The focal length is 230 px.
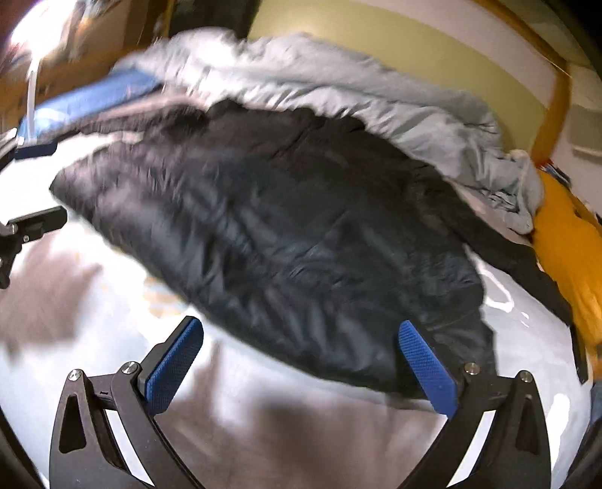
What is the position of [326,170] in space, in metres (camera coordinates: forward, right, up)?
(0.286, 0.034, 0.103)

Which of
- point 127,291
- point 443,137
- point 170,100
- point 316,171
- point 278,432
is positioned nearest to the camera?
point 278,432

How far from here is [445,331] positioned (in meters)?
0.136

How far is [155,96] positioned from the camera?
0.613m

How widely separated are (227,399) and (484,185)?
0.817 metres

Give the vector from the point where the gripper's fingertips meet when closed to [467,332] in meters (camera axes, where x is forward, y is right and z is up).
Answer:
(0.006, 0.128, -0.027)

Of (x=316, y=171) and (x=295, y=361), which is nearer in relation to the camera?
(x=295, y=361)

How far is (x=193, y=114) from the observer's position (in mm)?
384

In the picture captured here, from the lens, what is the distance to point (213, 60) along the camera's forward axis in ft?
1.782

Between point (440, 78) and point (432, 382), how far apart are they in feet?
3.573

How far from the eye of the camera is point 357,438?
0.094 metres

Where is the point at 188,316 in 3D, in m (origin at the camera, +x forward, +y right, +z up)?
(0.103, -0.056, -0.033)

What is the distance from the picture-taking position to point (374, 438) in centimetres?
9.4

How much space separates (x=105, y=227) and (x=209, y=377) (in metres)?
0.145

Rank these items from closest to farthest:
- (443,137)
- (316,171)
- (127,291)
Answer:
1. (127,291)
2. (316,171)
3. (443,137)

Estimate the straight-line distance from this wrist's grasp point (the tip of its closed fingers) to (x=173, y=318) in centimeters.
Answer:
8.4

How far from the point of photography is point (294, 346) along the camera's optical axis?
0.113 meters

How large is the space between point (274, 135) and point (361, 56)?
513 mm

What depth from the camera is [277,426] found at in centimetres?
9.6

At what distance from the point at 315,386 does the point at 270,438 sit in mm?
41

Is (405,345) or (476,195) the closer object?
(405,345)

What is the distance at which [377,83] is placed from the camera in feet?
1.640

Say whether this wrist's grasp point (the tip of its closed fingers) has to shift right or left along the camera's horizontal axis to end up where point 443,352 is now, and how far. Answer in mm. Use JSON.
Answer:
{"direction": "right", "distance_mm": 57}

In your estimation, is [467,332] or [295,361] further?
[467,332]

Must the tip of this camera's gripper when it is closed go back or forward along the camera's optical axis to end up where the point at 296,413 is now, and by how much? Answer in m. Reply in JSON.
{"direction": "back", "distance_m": 0.026}

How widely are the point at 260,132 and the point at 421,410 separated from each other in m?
0.432

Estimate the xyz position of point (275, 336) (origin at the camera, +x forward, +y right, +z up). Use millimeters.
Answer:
(116, -12, -46)
